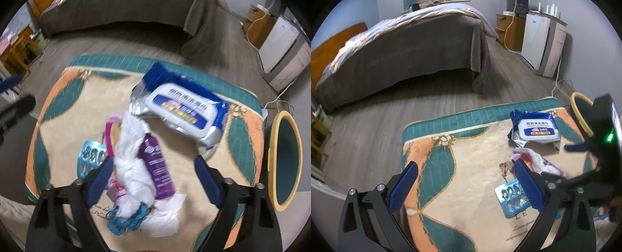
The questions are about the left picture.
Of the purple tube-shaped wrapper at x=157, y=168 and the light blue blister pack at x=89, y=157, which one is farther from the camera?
The light blue blister pack

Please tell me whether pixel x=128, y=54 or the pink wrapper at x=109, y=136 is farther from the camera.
Pixel x=128, y=54

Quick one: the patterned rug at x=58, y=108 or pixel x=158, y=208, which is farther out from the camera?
The patterned rug at x=58, y=108

